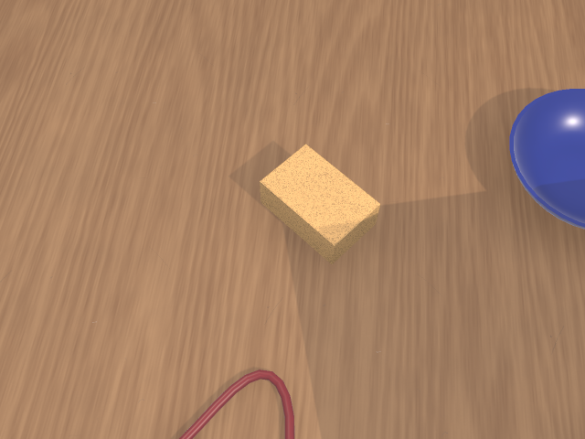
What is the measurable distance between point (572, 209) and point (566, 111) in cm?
8.4

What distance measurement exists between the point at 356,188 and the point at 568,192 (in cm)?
16.5

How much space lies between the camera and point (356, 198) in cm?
45.2

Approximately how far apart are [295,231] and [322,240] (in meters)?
0.033

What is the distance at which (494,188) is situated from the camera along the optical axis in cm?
49.3

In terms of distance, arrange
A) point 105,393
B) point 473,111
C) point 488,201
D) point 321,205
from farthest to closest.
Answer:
point 473,111, point 488,201, point 321,205, point 105,393

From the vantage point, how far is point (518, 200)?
19.23 inches

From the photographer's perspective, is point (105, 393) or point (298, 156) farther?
point (298, 156)

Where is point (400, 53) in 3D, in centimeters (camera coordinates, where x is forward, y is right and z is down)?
(56.2, 9.4, -14.4)

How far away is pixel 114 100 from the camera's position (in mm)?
533

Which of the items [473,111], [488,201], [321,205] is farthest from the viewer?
[473,111]

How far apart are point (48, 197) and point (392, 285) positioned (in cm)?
26.3

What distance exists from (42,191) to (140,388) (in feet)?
0.571

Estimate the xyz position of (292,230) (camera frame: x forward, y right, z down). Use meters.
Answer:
(0.472, 0.000, 0.008)

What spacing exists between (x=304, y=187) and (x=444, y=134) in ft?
0.449

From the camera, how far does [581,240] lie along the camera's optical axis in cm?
47.2

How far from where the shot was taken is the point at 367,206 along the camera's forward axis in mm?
449

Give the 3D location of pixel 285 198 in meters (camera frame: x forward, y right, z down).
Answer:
(0.451, -0.005, -0.014)

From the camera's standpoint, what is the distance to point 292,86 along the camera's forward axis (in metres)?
0.542

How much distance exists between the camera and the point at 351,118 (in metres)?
0.526

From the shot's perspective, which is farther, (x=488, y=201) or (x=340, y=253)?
(x=488, y=201)

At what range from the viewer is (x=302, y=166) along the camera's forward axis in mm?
465
